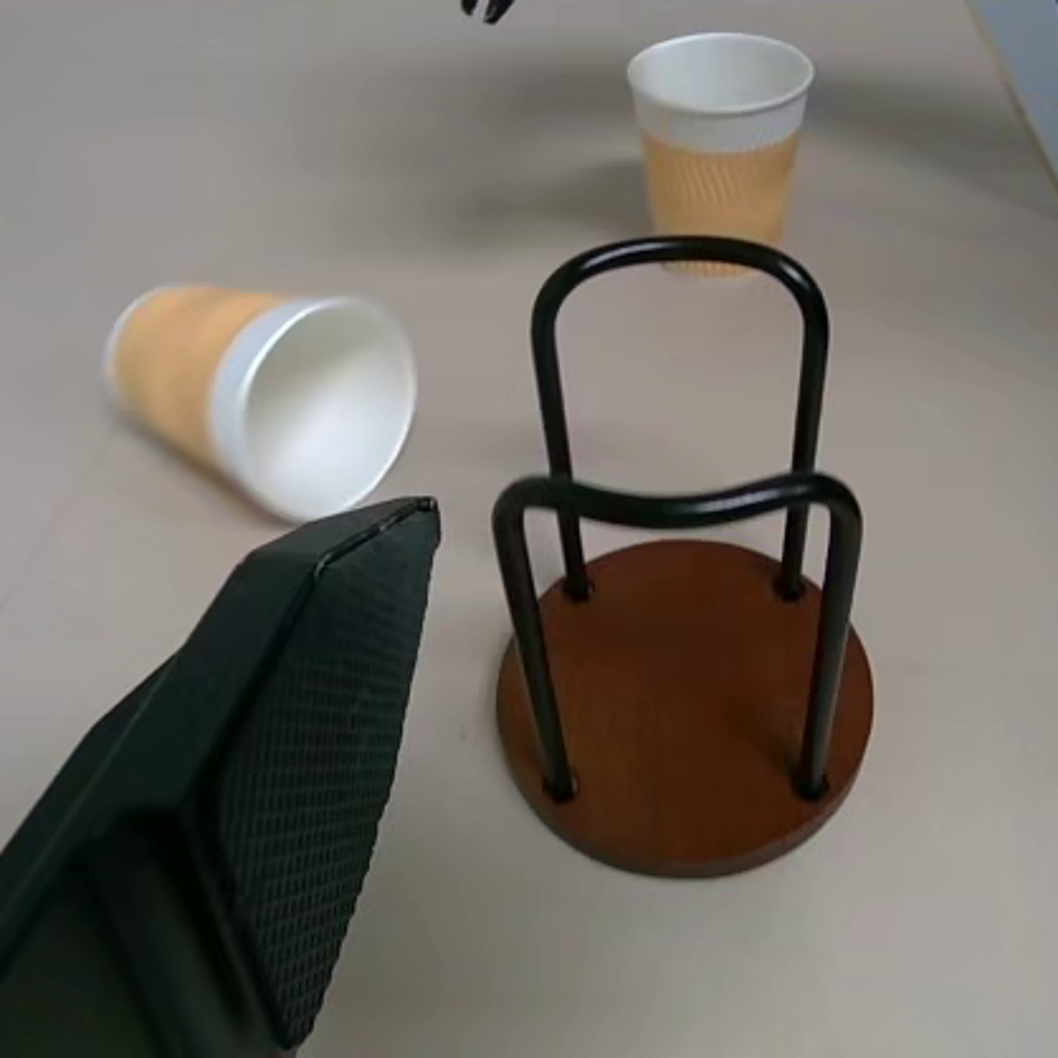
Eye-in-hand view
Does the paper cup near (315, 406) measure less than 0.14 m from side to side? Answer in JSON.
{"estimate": true}

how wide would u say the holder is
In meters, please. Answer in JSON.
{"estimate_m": 0.066}

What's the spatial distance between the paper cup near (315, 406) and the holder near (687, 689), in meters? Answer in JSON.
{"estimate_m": 0.162}

